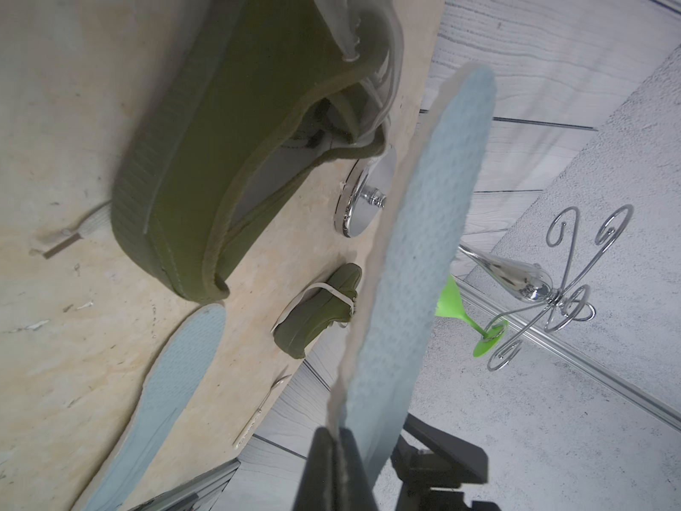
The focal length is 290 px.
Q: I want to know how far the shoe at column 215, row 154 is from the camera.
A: Approx. 4.9 inches
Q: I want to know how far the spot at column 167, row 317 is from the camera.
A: Approx. 9.1 inches
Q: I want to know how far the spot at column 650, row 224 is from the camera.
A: Approx. 29.3 inches
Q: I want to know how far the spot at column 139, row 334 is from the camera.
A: Approx. 8.4 inches
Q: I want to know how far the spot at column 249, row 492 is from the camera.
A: Approx. 28.3 inches
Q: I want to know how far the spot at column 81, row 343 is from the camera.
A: Approx. 6.7 inches
